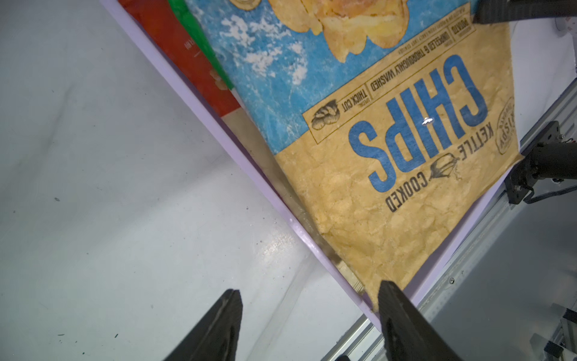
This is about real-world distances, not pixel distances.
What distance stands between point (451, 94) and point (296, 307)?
0.241 metres

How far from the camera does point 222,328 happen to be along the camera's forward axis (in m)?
0.076

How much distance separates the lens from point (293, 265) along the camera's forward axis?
0.229 m

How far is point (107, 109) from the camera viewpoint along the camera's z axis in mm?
151

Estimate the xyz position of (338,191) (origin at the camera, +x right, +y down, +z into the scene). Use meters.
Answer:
(0.025, 0.006, 0.127)

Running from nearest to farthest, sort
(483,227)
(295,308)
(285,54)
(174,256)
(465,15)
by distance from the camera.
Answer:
(285,54) → (465,15) → (174,256) → (295,308) → (483,227)

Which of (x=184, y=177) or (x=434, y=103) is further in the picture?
(x=184, y=177)

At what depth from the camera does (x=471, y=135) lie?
5.65 inches

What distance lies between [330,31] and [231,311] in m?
0.140

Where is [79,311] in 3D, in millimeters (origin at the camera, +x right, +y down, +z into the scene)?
(-173, 96, 159)

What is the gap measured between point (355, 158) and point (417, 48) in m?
0.076

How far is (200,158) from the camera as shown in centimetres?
18.0

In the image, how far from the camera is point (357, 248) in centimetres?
13.5

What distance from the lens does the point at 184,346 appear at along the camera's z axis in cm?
6.0

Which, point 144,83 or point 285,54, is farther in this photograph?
point 144,83

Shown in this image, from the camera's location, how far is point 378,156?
13.1cm

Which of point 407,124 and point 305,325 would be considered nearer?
point 407,124

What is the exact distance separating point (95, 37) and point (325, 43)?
0.167 m

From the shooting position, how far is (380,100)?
12.7 cm

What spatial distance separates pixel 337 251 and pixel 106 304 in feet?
0.631

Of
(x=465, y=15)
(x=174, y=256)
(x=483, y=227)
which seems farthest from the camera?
(x=483, y=227)

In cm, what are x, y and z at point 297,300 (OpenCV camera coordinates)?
(-0.2, 12.9, 23.6)

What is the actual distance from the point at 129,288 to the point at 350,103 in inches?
8.71
